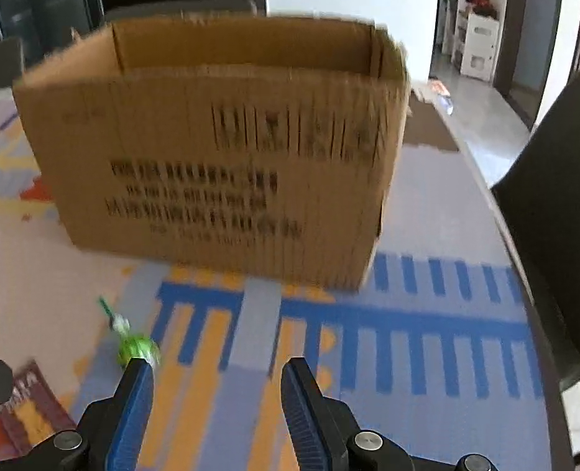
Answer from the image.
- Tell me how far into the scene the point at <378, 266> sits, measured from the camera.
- The point at <378, 266> sits about 284 mm away.
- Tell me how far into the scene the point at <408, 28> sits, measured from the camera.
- The point at <408, 28> sits about 1175 mm away.
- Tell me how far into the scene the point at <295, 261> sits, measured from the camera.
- The point at <295, 261> sits about 250 mm away.
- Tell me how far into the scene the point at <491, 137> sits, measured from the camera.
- The point at <491, 137> sits about 2161 mm away.
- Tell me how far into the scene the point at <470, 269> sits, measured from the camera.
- The point at <470, 269> sits about 285 mm away.
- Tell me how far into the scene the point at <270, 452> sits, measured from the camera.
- The point at <270, 452> sits about 181 mm away.
